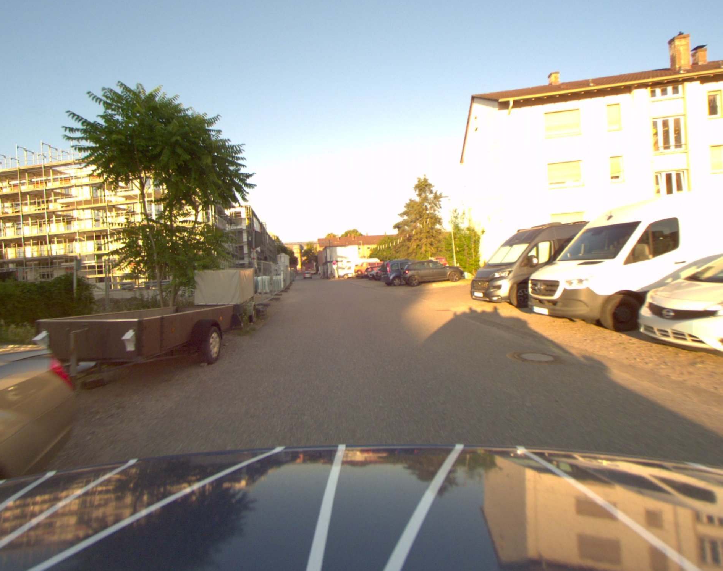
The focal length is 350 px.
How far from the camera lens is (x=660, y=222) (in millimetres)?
6820

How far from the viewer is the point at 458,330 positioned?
8.72m

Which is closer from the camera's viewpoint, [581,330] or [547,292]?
[547,292]

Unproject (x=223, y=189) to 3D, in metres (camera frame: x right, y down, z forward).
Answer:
(-3.95, -2.75, 9.59)

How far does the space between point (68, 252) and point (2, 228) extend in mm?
13774

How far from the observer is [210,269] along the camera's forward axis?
907 cm

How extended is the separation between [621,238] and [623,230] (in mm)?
1324

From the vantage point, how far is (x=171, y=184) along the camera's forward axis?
26.5 feet

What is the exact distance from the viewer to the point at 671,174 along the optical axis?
18.5 meters

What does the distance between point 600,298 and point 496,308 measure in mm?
5287

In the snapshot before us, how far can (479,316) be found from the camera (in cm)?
1082

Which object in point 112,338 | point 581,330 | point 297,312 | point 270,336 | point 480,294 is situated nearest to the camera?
point 112,338

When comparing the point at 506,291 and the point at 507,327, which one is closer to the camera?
the point at 507,327

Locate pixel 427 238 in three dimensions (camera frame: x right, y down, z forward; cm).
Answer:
(1337, -973, 7207)

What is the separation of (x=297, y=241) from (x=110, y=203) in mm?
33944

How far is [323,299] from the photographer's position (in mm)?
18288

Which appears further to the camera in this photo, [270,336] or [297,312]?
[297,312]

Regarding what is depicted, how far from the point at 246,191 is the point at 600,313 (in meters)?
9.52

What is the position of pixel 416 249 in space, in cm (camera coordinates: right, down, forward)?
(1124, -753, 7318)

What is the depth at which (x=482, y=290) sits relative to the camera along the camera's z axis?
1135 centimetres

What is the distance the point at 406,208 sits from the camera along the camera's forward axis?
79.6 m

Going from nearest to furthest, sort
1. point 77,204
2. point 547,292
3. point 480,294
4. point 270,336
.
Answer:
point 547,292 → point 270,336 → point 480,294 → point 77,204

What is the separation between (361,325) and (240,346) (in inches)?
138
